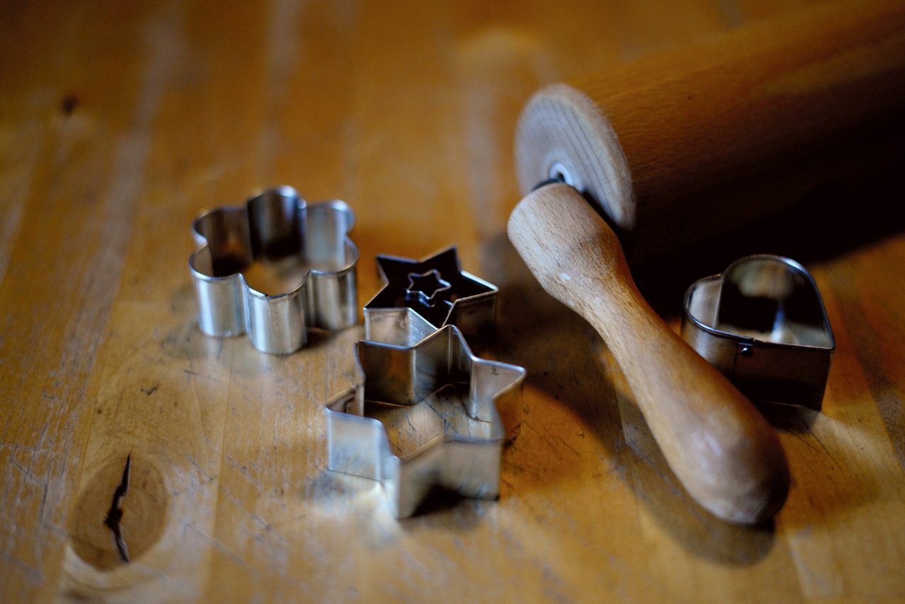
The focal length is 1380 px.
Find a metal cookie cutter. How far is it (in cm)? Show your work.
Pixel: (423, 419)
Endpoints: (328, 445), (520, 392)
Apparent size = sqrt((520 - 328)**2 + (445 - 392)**2) = 199 px
Real size ~ 5.0 cm
Depth = focal length * real size / apparent size = 1380 * 5.0 / 199 = 34.7 cm
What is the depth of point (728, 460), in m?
0.309
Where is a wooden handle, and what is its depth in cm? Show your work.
Pixel: (655, 361)
Endpoints: (529, 194), (771, 515)
Apparent size = sqrt((771 - 529)**2 + (515 - 194)**2) = 402 px
Real size ~ 9.5 cm
Depth = focal length * real size / apparent size = 1380 * 9.5 / 402 = 32.6 cm
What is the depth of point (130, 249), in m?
0.414
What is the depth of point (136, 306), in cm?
39.1
